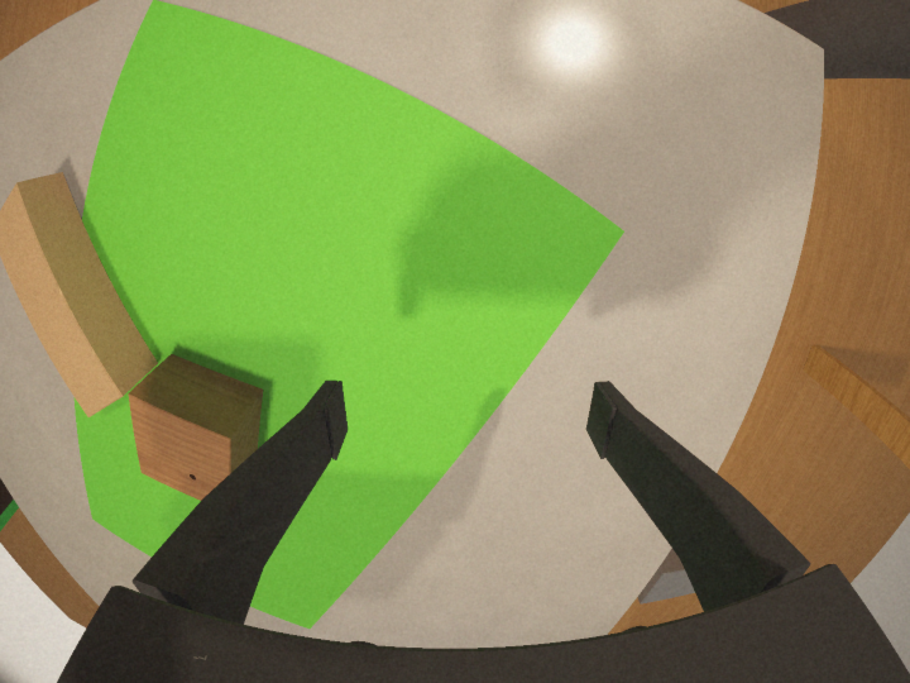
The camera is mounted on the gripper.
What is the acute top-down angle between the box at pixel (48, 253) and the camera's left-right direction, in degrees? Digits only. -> 67
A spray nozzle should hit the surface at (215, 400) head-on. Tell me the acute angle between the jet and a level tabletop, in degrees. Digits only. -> 0
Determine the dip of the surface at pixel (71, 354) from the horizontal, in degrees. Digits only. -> 0
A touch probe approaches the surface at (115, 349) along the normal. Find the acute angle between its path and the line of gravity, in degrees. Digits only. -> 90
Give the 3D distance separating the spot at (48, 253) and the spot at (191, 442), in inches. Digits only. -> 5
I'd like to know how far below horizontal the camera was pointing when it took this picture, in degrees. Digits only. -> 64
